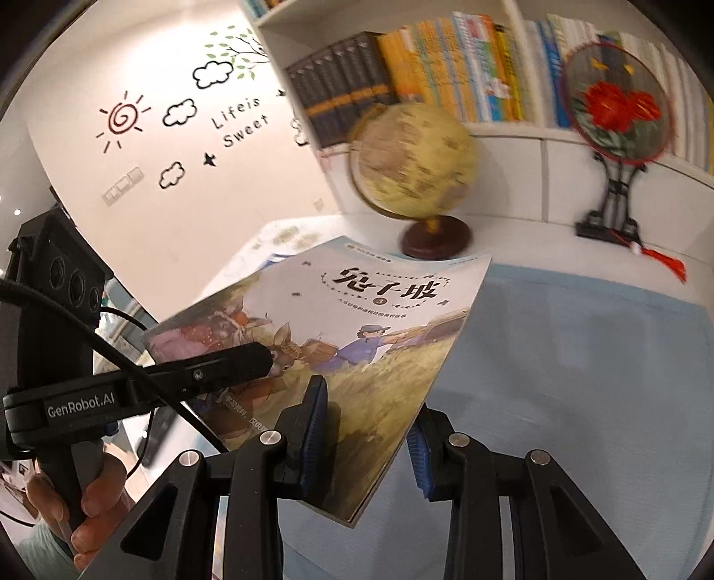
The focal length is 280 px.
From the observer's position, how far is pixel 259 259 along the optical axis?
0.693 meters

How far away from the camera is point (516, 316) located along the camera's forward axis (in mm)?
316

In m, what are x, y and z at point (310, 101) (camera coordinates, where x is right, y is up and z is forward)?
(-0.110, 0.475, 0.466)

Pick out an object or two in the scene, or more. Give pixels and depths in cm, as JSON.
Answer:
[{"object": "illustrated paperback", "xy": [357, 339], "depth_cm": 13.8}, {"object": "blue mat", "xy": [580, 357], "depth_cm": 24.3}, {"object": "bookshelf", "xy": [513, 130], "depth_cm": 33.0}]

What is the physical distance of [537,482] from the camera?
4.7 centimetres

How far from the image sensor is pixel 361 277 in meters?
0.187

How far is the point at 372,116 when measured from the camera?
32.3 cm

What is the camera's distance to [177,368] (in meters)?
0.091

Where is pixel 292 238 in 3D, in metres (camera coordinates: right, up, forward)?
(-0.183, 0.210, 0.708)

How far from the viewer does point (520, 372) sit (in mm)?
267

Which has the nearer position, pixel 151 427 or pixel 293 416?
pixel 293 416

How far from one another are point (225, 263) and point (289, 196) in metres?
0.709

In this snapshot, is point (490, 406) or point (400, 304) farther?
point (490, 406)

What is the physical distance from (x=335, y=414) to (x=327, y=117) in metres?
0.616

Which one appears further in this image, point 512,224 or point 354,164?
point 512,224

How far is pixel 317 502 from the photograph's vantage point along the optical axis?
74 mm

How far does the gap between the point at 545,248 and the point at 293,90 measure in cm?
61.2

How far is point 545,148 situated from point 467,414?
44.2cm
